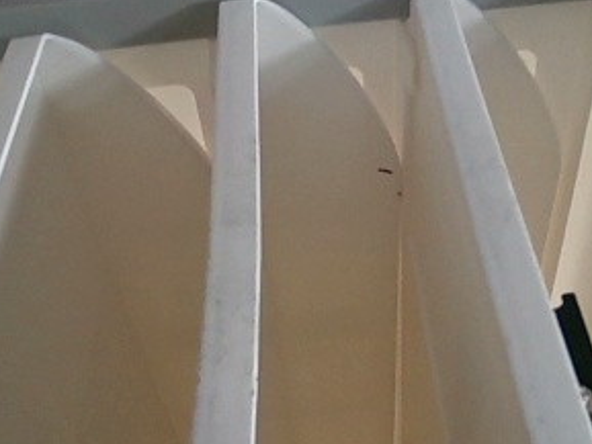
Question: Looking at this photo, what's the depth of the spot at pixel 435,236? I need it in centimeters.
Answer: Estimated at 23.4 centimeters.

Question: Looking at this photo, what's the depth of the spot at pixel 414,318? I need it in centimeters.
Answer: Estimated at 27.9 centimeters.

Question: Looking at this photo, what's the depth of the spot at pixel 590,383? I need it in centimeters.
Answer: Estimated at 22.4 centimeters.

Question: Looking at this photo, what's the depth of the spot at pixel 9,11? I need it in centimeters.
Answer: Estimated at 26.9 centimeters.

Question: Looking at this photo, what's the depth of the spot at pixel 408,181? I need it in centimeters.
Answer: Estimated at 27.5 centimeters.

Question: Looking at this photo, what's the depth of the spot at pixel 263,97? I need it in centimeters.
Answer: Estimated at 26.5 centimeters.

